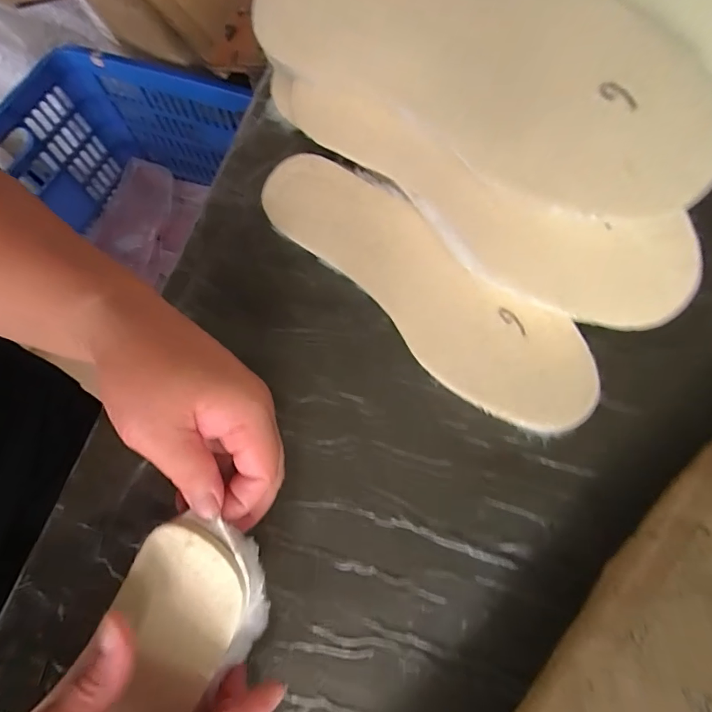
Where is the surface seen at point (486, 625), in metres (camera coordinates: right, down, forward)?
(0.076, 0.156, 0.255)

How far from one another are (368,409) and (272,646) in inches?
5.93

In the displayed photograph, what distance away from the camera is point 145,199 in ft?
3.046

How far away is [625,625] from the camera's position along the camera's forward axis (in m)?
0.211

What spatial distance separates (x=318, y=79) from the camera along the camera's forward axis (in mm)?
292

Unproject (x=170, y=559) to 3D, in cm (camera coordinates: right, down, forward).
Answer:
(-9.3, 10.2, 22.2)

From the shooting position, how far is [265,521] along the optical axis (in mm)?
277

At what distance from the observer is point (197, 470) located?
0.214 metres

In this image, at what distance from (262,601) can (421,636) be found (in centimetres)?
10.0

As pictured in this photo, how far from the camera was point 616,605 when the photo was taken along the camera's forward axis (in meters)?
0.215

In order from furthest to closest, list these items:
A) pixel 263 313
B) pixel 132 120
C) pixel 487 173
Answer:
pixel 132 120 > pixel 263 313 > pixel 487 173

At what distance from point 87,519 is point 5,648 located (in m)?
0.079

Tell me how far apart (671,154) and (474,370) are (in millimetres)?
151

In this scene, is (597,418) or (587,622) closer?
(587,622)

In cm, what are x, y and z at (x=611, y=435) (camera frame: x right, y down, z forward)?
(16.6, 5.2, 28.7)

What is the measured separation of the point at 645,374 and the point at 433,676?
0.753 ft

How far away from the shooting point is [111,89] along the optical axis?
2.579ft

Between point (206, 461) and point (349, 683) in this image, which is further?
point (349, 683)

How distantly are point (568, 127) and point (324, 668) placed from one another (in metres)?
0.325

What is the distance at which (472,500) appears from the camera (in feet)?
0.916

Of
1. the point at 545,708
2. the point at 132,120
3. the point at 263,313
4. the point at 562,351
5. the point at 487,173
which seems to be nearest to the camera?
the point at 545,708

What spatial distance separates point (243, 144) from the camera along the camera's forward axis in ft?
1.246
